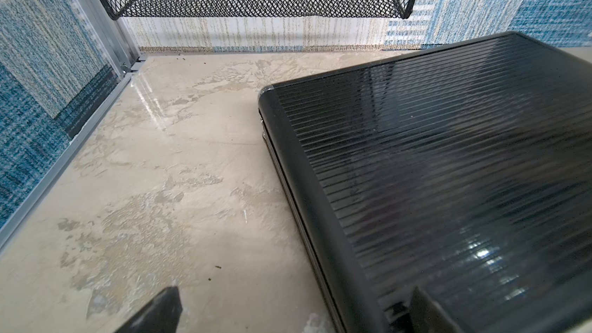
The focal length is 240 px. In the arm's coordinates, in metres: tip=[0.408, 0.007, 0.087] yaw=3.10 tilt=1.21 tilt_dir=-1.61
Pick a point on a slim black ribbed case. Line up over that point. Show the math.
Slim black ribbed case: pixel (479, 176)
Where the gripper would land: (296, 329)
Error right in the picture ≈ 0.111 m
Error up in the picture ≈ 0.061 m
Picture right, in the arm's axes = (cos(yaw), sin(yaw)) = (cos(3.10), sin(3.10)) = (-0.999, 0.042)
Picture up, in the arm's axes = (-sin(yaw), cos(yaw)) = (-0.042, -0.999)
Move = error right · picture right + error up · picture up = 0.111 · (-0.999, 0.042) + 0.061 · (-0.042, -0.999) = (-0.113, -0.056) m
Target = tip + move = (0.408, 0.007) + (-0.113, -0.056) = (0.295, -0.049) m
Length of the move = √((-0.113)² + (-0.056)²) = 0.126 m
Lined up already (within 0.02 m)? 0.126 ≥ 0.02, so no
